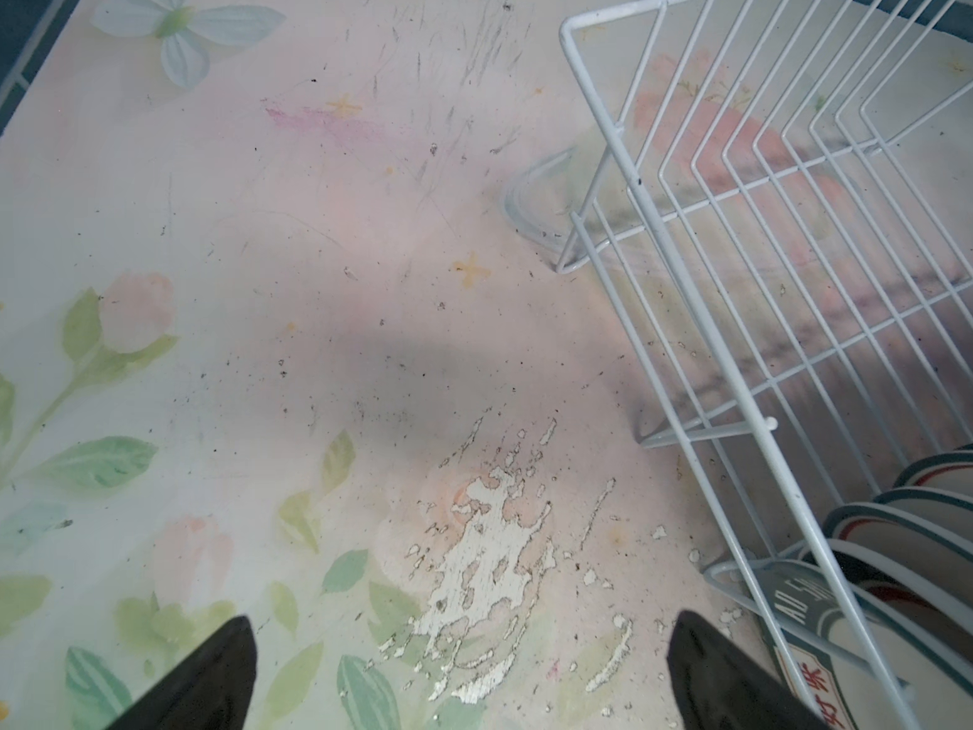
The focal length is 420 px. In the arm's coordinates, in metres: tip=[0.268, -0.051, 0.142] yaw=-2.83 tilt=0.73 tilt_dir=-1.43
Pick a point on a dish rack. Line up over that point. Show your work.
Dish rack: at (783, 213)
Where the gripper would land: (417, 559)
Gap right in the picture ≈ 0.257 m
Gap up in the picture ≈ 0.213 m
Picture right, in the arm's axes = (cos(yaw), sin(yaw)) = (cos(-2.83), sin(-2.83)) = (-0.952, -0.307)
Picture up, in the arm's axes = (-sin(yaw), cos(yaw)) = (0.307, -0.952)
Move = gap right × picture right + gap up × picture up = 0.257 × (-0.952, -0.307) + 0.213 × (0.307, -0.952) = (-0.179, -0.282) m
Target = tip + move = (0.268, -0.051) + (-0.179, -0.282) = (0.089, -0.333) m
Distance to move = √((-0.179)² + (-0.282)²) = 0.334 m
Lined up to begin with (within 0.02 m)? 0.334 ≥ 0.02, so no
